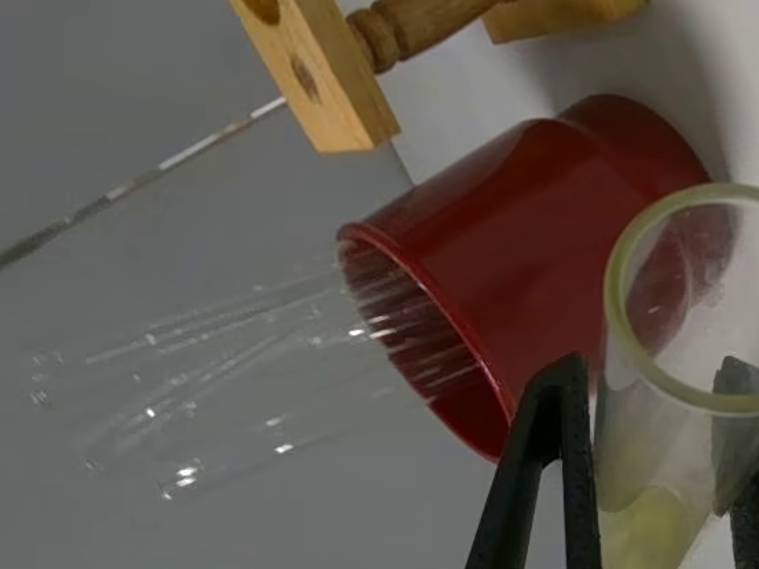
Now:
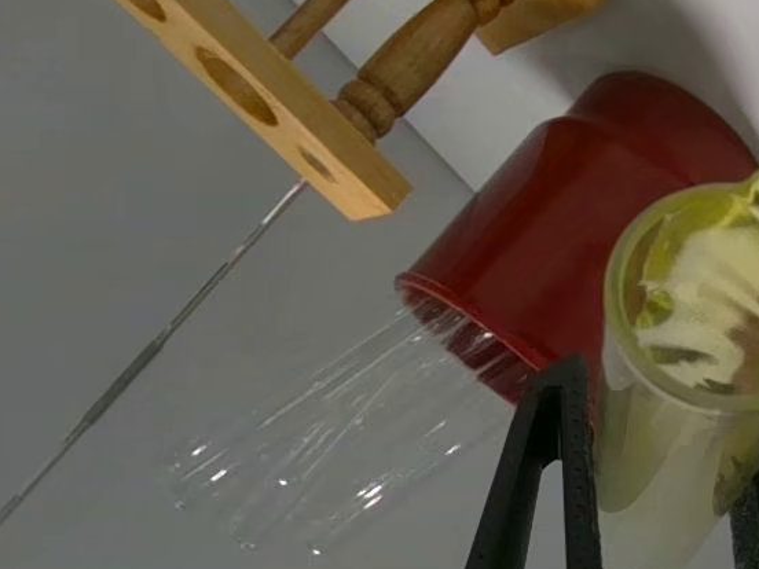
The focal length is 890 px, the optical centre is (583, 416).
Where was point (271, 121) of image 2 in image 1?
[271, 19]
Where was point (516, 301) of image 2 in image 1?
[468, 285]
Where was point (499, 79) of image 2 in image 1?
[486, 71]
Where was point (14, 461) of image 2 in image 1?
out of view
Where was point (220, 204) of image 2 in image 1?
[151, 116]
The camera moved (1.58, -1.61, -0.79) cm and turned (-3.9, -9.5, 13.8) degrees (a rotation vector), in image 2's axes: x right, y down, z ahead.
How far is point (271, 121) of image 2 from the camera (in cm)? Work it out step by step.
Match in image 1: (271, 19)
Lens distortion: small
With the camera's turn undone = (271, 19) rotated by (3.9, 9.5, -13.8) degrees = (332, 35)
Disparity in y = 35 - 121 = -86 px
Pixels from centre = 35 - 416 = -381 px
Depth = (focal length * move down - pixels from centre * move ahead) / disparity = (890 * (-1.61) - (-381) * (-0.79)) / (-86) = (-1432.9 - 300.99) / (-86) = -1733.89 / (-86) = 20.2 cm
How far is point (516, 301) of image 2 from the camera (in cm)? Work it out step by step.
Match in image 1: (468, 285)
Lens distortion: small
With the camera's turn undone = (468, 285) rotated by (3.9, 9.5, -13.8) degrees = (579, 238)
Disparity in x = 579 - 516 = 63 px
Pixels from centre = 579 - 583 = -4 px
Depth = (focal length * move right - pixels from centre * move ahead) / disparity = (890 * 1.58 - (-4) * (-0.79)) / 63 = (1406.2 - 3.16) / 63 = 1403.04 / 63 = 22.3 cm
